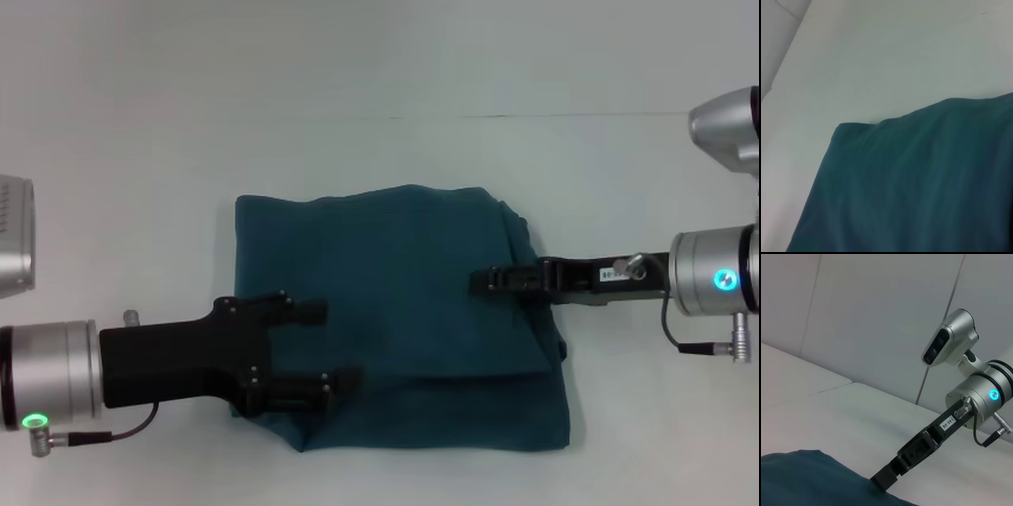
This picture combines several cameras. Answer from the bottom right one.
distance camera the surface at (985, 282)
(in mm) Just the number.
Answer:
768
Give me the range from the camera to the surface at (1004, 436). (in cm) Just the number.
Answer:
79
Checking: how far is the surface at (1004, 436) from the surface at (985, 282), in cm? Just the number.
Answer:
38
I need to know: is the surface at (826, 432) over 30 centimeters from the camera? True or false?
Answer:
true
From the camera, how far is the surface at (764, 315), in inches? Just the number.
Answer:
39
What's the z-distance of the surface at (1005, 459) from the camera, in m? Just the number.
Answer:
0.66
